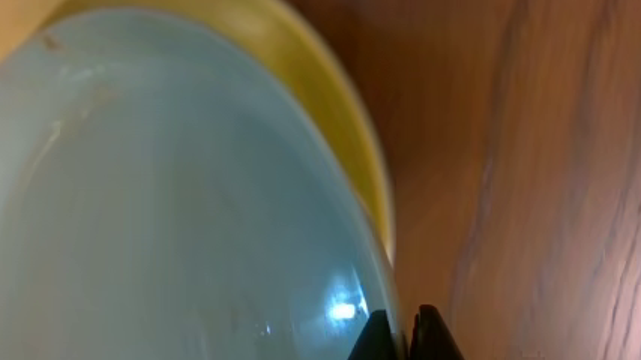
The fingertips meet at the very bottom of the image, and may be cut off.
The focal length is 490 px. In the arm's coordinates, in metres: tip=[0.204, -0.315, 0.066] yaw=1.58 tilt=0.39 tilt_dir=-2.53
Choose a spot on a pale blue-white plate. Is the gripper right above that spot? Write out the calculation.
Pale blue-white plate: at (126, 231)
Going straight down, the gripper lands at: (442, 246)
Offset right in the picture ~ -0.087 m
Offset up in the picture ~ 0.011 m
Picture right, in the arm's axes = (cos(yaw), sin(yaw)) = (cos(1.58), sin(1.58)) = (-0.009, 1.000)
Picture up, in the arm's axes = (-sin(yaw), cos(yaw)) = (-1.000, -0.009)
Move = offset right * picture right + offset up * picture up = -0.087 * (-0.009, 1.000) + 0.011 * (-1.000, -0.009) = (-0.010, -0.087) m
Goal = tip + move = (0.204, -0.315) + (-0.010, -0.087) = (0.194, -0.402) m
Distance to move = sqrt((-0.010)**2 + (-0.087)**2) = 0.088 m
Lined up (within 0.02 m)? 0.088 >= 0.02, so no
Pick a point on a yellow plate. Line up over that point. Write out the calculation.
Yellow plate: at (291, 36)
Going straight down, the gripper lands at: (442, 246)
Offset right in the picture ~ -0.050 m
Offset up in the picture ~ 0.070 m
Picture right, in the arm's axes = (cos(yaw), sin(yaw)) = (cos(1.58), sin(1.58)) = (-0.009, 1.000)
Picture up, in the arm's axes = (-sin(yaw), cos(yaw)) = (-1.000, -0.009)
Move = offset right * picture right + offset up * picture up = -0.050 * (-0.009, 1.000) + 0.070 * (-1.000, -0.009) = (-0.070, -0.051) m
Goal = tip + move = (0.204, -0.315) + (-0.070, -0.051) = (0.134, -0.366) m
Distance to move = sqrt((-0.070)**2 + (-0.051)**2) = 0.087 m
Lined up to begin with (within 0.02 m)? 0.087 >= 0.02, so no
